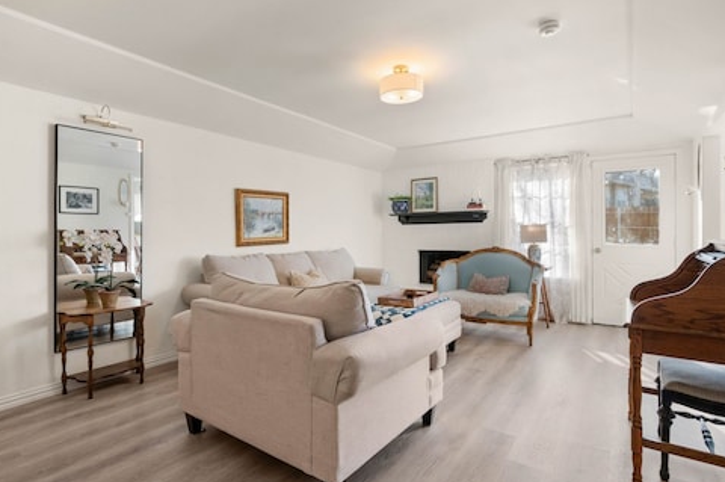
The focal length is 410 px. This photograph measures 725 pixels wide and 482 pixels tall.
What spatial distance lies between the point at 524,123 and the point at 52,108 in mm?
4540

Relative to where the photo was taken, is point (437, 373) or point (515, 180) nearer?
point (437, 373)

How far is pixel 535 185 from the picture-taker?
5.79 meters

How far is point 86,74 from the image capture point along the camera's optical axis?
116 inches

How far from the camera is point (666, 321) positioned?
194 centimetres

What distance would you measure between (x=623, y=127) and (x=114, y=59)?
5.01 metres

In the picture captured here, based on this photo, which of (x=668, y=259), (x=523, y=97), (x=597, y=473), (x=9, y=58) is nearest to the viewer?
(x=597, y=473)

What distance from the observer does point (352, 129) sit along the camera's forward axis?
510cm

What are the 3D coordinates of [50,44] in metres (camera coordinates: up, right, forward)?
(1.24, -1.97, 2.57)

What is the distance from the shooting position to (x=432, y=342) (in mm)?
2339

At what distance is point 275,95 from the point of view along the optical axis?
12.4 feet

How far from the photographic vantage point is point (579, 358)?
394cm

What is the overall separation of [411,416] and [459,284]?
3.21 meters

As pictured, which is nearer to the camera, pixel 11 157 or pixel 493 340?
pixel 11 157

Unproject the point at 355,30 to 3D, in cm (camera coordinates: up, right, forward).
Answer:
(130, -4, 257)

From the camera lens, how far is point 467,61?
3064 mm

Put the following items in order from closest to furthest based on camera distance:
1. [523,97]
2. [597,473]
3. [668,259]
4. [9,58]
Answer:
[597,473]
[9,58]
[523,97]
[668,259]

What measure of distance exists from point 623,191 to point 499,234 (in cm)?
159

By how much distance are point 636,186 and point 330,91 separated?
407 cm

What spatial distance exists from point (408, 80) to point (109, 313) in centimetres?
290

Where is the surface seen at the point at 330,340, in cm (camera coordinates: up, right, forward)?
(-46, -15, 190)

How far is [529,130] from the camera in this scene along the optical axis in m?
5.10

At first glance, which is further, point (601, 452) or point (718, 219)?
point (718, 219)
